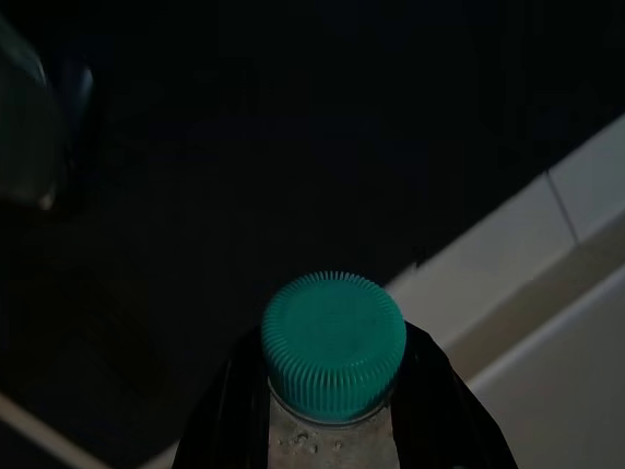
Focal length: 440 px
The real-world width of the ribbed green cap is close to three centimetres.
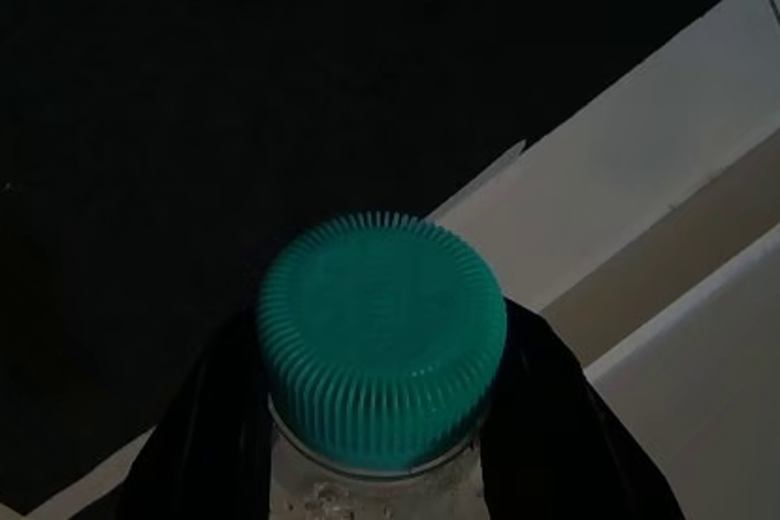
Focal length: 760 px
The real-world width of the teal ribbed cap is close to three centimetres.
